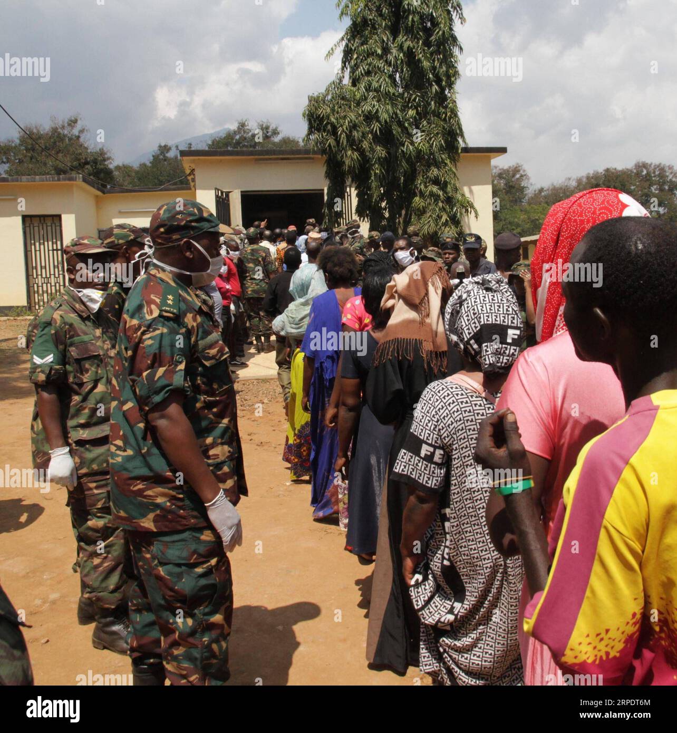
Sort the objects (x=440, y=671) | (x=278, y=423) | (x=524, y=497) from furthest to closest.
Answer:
(x=278, y=423), (x=440, y=671), (x=524, y=497)

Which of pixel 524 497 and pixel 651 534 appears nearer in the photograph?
pixel 651 534

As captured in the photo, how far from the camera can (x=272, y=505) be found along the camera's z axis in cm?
560

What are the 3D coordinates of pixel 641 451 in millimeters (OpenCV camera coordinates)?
(482, 135, 1068)

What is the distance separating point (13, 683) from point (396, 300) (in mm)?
2527

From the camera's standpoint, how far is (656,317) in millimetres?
1157

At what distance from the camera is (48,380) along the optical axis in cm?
351

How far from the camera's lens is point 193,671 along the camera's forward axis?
96.9 inches

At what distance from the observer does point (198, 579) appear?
2453 millimetres

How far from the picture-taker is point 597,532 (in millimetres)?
1093

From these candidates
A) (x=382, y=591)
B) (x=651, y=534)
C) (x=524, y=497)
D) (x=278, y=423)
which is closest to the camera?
(x=651, y=534)

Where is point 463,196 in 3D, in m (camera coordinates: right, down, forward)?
(2.93, -3.98, 15.78)

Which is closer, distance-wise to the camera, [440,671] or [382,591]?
[440,671]

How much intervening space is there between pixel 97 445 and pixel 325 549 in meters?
1.91

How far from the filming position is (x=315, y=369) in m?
5.18

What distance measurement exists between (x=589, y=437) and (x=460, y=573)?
973mm

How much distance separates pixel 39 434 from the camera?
3744 millimetres

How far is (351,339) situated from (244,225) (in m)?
19.2

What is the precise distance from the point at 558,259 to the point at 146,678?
7.40ft

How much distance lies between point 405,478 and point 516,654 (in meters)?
0.74

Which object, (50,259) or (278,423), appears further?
(50,259)

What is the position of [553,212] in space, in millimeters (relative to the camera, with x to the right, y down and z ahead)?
(665, -474, 2074)

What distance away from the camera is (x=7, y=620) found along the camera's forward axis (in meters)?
1.33
